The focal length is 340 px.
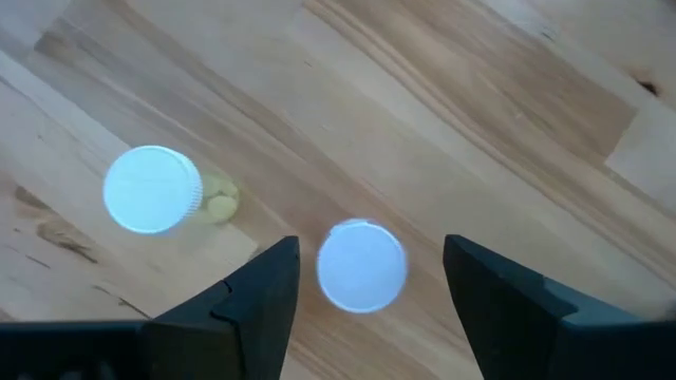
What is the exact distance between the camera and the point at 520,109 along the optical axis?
167mm

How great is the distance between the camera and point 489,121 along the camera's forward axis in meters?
0.166

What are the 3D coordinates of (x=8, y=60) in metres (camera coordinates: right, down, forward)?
(-0.159, -0.062, 0.161)

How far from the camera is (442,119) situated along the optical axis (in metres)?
0.165

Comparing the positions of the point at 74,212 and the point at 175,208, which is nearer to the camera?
the point at 175,208

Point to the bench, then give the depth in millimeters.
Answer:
(476,116), 166 millimeters

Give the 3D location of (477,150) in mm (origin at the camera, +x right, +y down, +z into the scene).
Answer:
(63, -19, 165)

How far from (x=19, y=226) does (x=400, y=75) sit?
19.1 centimetres

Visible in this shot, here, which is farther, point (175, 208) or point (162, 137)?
point (162, 137)

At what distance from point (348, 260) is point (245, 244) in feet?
0.252

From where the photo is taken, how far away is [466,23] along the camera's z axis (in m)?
0.169

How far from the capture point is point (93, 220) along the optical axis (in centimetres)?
15.7

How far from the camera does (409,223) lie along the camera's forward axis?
16.1 cm

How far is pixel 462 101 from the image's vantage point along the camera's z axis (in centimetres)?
16.6

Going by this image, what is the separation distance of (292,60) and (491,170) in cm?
10.9

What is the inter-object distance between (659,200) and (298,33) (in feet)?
0.633

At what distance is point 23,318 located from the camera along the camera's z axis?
0.153 m

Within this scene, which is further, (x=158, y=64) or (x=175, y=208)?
(x=158, y=64)
